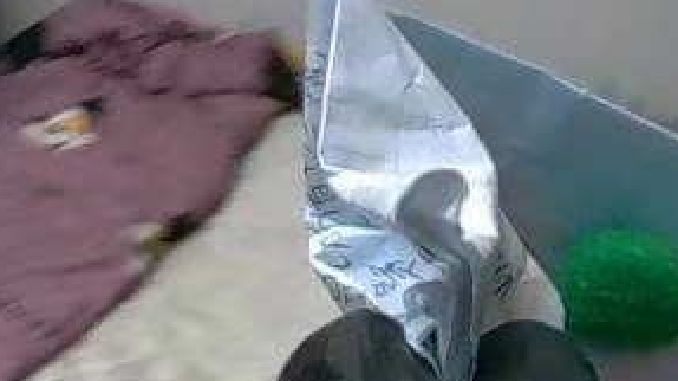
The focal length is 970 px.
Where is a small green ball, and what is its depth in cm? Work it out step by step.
Pixel: (627, 285)
Edge pixels: (624, 228), (624, 351)
Apparent span = 351 - 228 = 123 px
True span ≈ 1.8 cm
Depth = focal length * true span / apparent span = 970 * 1.8 / 123 = 14.2 cm
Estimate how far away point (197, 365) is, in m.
0.811
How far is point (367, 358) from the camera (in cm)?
8.1
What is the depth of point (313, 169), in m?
0.101
